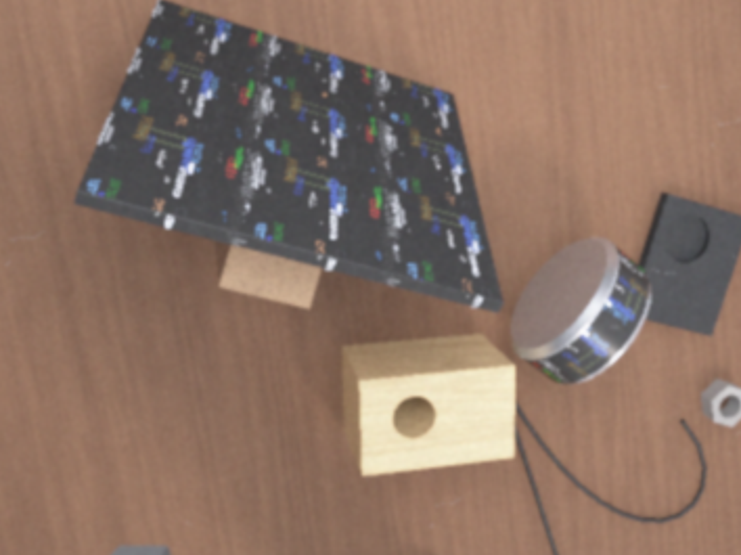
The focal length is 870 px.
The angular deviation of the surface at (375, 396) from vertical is 90°.
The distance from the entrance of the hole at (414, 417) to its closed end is 45 millimeters.
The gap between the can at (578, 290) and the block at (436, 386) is 8 millimeters.
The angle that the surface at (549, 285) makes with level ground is 90°.
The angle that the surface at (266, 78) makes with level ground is 63°.
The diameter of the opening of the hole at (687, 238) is 32 millimeters.
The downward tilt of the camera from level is 73°.
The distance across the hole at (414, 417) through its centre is 25 millimeters.
